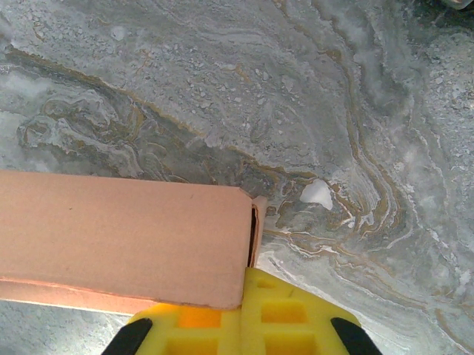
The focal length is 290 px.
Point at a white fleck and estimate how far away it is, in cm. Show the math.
Pixel: (316, 192)
Edges: (304, 189), (330, 196)
Apparent size = √((330 − 304)² + (196 − 189)²) = 27 px
True size ≈ 1.7 cm
Distance from the camera = focal length × true size / apparent size = 290 × 1.7 / 27 = 18.3 cm
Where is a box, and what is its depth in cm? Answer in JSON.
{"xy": [111, 244], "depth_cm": 8.9}
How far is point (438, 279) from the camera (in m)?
0.18
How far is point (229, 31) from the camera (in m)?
0.19
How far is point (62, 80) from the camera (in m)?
0.21
